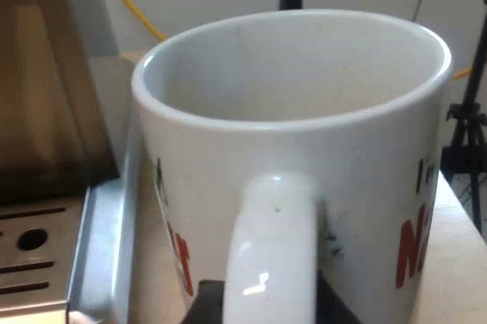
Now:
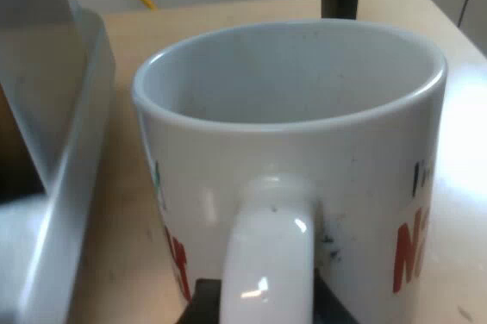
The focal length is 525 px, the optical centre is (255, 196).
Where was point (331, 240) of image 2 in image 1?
moved
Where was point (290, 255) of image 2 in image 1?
moved
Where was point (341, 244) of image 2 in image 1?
moved
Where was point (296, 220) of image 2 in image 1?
moved
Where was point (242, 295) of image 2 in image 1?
moved
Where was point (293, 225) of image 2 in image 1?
moved
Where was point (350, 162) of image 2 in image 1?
moved
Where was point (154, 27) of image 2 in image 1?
hidden
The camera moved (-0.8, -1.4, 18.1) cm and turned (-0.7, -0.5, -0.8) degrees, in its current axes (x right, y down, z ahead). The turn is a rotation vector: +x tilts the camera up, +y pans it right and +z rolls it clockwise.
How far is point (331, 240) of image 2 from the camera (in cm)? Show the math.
Match in image 1: it moved, so can't triangulate
Depth by eye: about 13.2 cm
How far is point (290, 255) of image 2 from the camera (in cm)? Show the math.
Match in image 1: it moved, so can't triangulate
Depth by eye: about 9.8 cm
